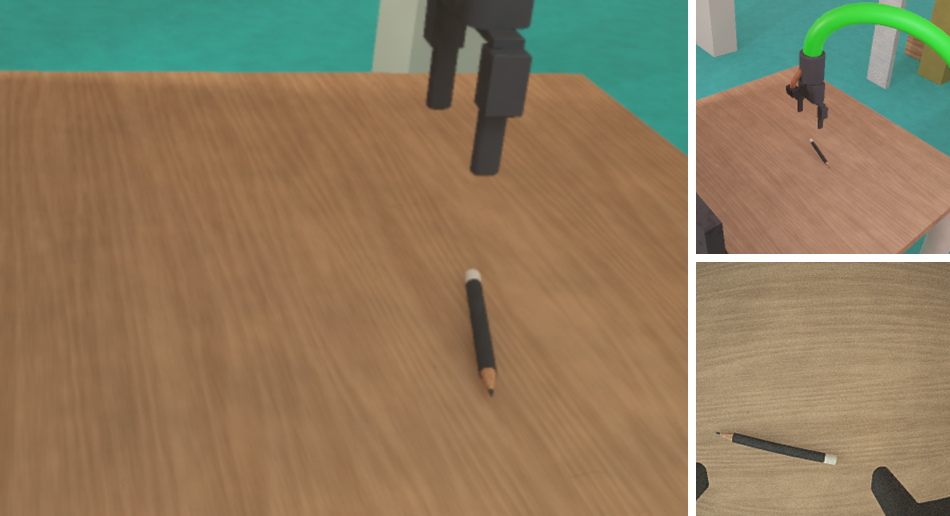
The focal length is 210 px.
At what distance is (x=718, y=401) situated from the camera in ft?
0.69

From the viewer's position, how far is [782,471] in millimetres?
221

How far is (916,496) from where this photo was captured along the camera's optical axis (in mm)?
238

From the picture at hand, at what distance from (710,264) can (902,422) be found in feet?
0.96

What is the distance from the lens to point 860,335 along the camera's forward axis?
21.6 cm

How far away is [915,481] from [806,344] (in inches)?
8.41

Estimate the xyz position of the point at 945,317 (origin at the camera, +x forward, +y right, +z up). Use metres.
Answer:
(0.222, 0.151, 0.090)

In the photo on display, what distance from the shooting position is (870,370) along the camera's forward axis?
8.63 inches

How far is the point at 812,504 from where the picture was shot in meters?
0.23

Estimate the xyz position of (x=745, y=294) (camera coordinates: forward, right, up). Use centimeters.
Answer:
(20.2, -8.2, 10.3)

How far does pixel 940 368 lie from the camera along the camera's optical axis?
226 millimetres

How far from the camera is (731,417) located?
0.21 m

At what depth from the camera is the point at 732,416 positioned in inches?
8.33

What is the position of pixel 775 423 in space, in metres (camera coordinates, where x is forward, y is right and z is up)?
(0.216, -0.050, -0.037)
